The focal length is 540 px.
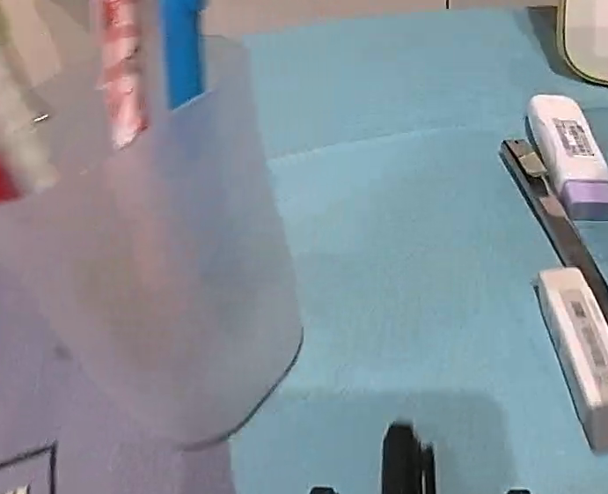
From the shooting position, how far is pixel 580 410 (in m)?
0.133

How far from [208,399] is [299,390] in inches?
1.21

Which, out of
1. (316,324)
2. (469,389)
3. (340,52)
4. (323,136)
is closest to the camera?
(469,389)

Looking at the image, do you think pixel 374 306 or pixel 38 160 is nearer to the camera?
pixel 38 160

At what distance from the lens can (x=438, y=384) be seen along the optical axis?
6.01 inches

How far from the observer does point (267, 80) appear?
32.6 centimetres

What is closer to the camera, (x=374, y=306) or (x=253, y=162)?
(x=253, y=162)

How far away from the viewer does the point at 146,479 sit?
14.6cm

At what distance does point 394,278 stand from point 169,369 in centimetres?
8.9

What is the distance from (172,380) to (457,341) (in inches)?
3.47

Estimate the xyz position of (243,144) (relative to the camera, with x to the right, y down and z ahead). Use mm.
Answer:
(-14, -23, 121)

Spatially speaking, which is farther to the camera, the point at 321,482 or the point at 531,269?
the point at 531,269

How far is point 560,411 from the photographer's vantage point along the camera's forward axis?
0.138m

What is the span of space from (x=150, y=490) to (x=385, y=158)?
169 millimetres

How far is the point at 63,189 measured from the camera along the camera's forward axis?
9.1cm

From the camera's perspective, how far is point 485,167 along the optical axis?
0.750 ft

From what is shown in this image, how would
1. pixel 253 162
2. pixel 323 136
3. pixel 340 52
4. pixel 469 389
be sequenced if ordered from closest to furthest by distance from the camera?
pixel 253 162
pixel 469 389
pixel 323 136
pixel 340 52

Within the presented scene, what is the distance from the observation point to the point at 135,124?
140mm

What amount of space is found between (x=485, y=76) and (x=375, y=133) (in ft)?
0.300

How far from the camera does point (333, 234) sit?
0.209 metres

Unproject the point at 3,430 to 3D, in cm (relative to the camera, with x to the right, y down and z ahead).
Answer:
(-11.4, 5.8, 16.9)

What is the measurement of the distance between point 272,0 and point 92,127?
491mm

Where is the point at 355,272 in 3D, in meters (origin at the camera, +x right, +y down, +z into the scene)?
(0.019, 0.009, 0.192)
